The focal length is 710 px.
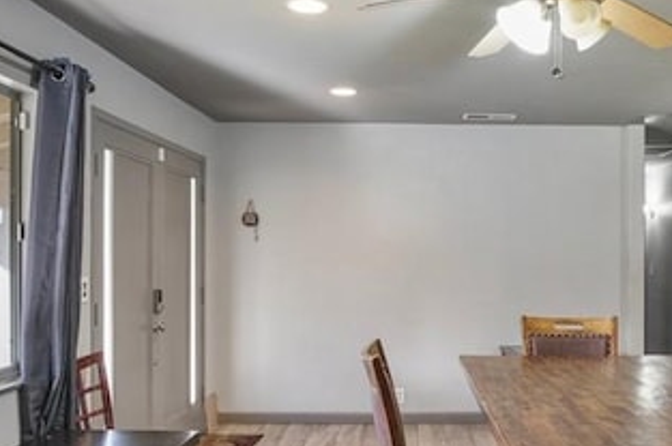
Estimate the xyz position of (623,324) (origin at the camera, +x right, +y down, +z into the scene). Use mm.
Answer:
(2259, 798, 5288)

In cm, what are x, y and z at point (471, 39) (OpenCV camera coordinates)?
(64, -85, 331)

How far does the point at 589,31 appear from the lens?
7.19 feet

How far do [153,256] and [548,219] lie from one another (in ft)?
9.61

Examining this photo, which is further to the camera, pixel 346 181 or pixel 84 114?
pixel 346 181

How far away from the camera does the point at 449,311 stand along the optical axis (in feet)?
17.9

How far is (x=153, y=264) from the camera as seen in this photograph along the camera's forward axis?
4.48 meters

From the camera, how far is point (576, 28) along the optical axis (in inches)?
86.5

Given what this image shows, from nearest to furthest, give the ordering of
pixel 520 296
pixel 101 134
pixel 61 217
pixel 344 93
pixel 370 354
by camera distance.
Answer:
pixel 370 354 → pixel 61 217 → pixel 101 134 → pixel 344 93 → pixel 520 296

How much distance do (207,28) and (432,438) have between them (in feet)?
10.3

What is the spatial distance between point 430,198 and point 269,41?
238 cm

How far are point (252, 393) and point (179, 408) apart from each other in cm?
84

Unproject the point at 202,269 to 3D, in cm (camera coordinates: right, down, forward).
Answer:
(-96, 35, 537)

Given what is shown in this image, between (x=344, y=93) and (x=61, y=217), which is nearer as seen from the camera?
(x=61, y=217)

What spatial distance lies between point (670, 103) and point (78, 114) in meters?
3.59

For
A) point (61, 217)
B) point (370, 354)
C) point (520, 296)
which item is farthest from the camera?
point (520, 296)

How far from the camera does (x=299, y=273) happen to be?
5594mm

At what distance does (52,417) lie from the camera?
2926mm

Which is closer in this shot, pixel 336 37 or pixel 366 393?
pixel 336 37

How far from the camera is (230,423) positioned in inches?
217

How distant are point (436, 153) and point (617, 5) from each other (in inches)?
133

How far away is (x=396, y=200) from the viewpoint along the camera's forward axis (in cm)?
554

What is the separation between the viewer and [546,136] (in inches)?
214
